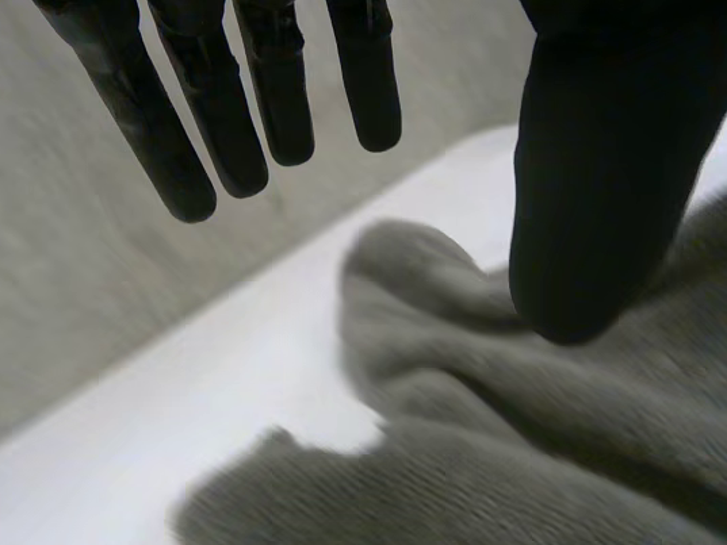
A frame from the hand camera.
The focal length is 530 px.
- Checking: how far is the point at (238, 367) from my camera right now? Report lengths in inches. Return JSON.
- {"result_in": 19.5}
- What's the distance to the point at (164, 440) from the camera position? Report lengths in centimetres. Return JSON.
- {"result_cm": 43.3}
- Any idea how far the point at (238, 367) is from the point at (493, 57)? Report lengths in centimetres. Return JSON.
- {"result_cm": 83.0}
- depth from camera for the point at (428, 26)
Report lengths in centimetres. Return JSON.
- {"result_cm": 91.9}
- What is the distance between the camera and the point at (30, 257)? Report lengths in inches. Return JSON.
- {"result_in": 22.0}
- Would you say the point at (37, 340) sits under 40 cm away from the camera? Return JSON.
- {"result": false}
